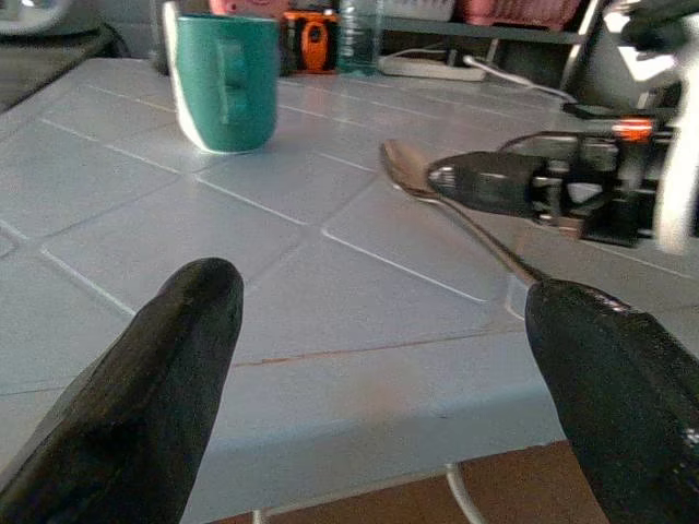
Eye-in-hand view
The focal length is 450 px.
real distance the spot at pixel (x=298, y=400) to the spot at pixel (x=462, y=445): 0.066 m
real distance the spot at pixel (x=184, y=415) to the spot at pixel (x=622, y=369): 0.070 m
real distance the spot at pixel (x=509, y=332) to the spot at pixel (x=334, y=459): 0.094 m
